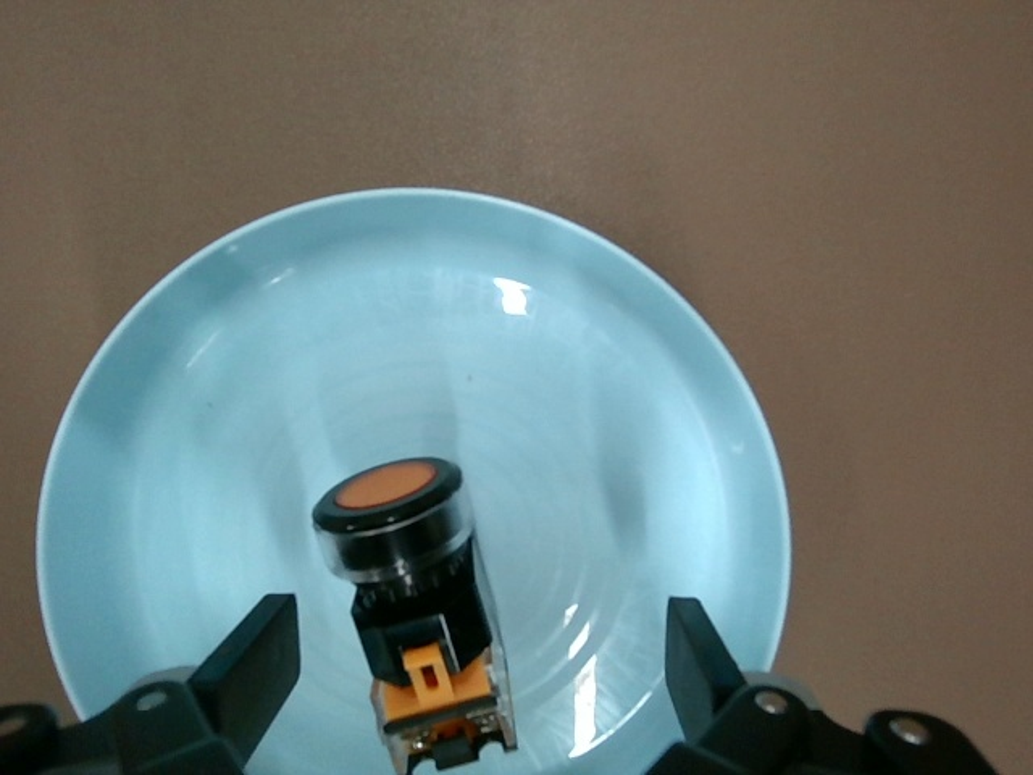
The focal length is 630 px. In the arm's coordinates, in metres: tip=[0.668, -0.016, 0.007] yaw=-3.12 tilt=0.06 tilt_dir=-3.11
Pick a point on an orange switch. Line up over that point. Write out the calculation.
Orange switch: pixel (414, 614)
Going straight down, the gripper lands at: (482, 631)
Gap right in the image ≈ -0.014 m
Gap up in the image ≈ 0.015 m
Image right, in the arm's axes = (cos(yaw), sin(yaw)) = (cos(-3.12), sin(-3.12)) = (-1.000, -0.022)
Image up, in the arm's axes = (-sin(yaw), cos(yaw)) = (0.022, -1.000)
Move = gap right × image right + gap up × image up = -0.014 × (-1.000, -0.022) + 0.015 × (0.022, -1.000) = (0.014, -0.015) m
New position = tip + move = (0.668, -0.016) + (0.014, -0.015) = (0.682, -0.031) m
Distance to move = √(0.014² + (-0.015)²) = 0.021 m
Lined up before moving (within 0.02 m)? 0.021 ≥ 0.02, so no
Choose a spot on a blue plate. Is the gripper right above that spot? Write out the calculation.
Blue plate: pixel (486, 323)
Going straight down, the gripper lands at: (482, 631)
Gap right in the image ≈ 0.004 m
Gap up in the image ≈ 0.080 m
Image right, in the arm's axes = (cos(yaw), sin(yaw)) = (cos(-3.12), sin(-3.12)) = (-1.000, -0.022)
Image up, in the arm's axes = (-sin(yaw), cos(yaw)) = (0.022, -1.000)
Move = gap right × image right + gap up × image up = 0.004 × (-1.000, -0.022) + 0.080 × (0.022, -1.000) = (-0.002, -0.080) m
New position = tip + move = (0.668, -0.016) + (-0.002, -0.080) = (0.666, -0.096) m
Distance to move = √((-0.002)² + (-0.080)²) = 0.080 m
Lined up (within 0.02 m)? 0.080 ≥ 0.02, so no
